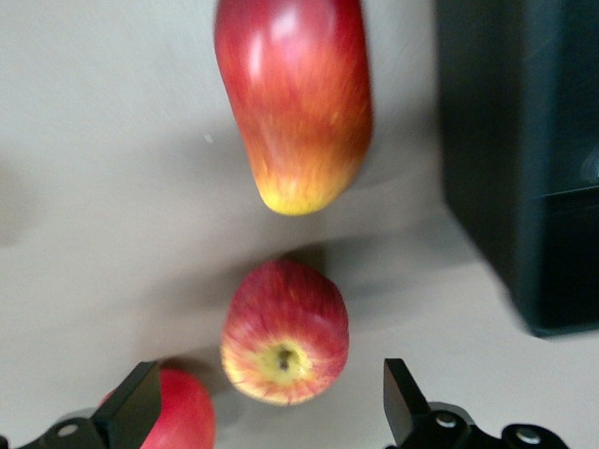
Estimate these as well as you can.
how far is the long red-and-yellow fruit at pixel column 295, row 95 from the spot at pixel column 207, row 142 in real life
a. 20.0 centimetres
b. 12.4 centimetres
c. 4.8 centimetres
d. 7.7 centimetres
d

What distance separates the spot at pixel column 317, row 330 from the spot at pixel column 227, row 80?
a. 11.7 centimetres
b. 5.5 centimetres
a

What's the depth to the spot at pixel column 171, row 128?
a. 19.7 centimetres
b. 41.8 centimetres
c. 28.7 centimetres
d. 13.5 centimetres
a

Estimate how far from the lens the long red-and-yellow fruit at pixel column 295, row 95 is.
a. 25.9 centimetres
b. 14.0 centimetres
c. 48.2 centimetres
b

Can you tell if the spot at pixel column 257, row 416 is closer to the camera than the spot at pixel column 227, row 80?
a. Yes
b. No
b

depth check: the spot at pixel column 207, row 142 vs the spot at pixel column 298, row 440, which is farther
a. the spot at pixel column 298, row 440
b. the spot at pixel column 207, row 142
a

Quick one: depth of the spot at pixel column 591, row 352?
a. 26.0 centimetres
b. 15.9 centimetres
a

